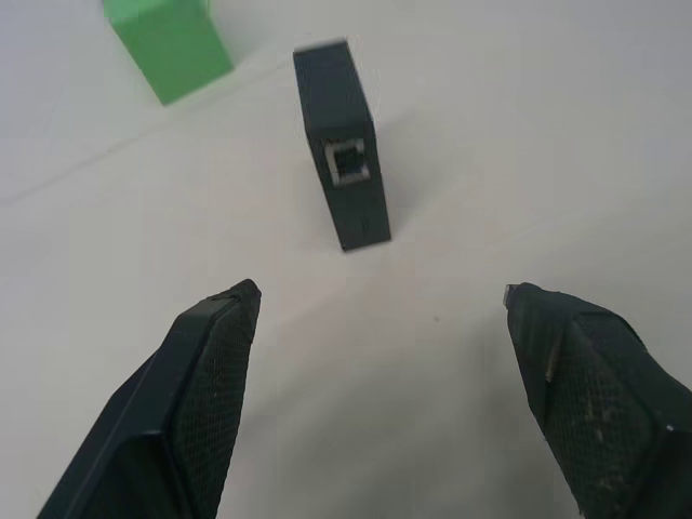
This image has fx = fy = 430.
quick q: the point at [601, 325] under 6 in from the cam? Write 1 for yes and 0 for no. 1
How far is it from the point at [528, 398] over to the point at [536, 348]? 0.5 in.
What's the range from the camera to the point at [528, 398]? 3.4 in.
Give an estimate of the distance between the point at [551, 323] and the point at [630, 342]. 0.5 in.
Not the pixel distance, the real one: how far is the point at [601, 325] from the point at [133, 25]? 8.7 in.
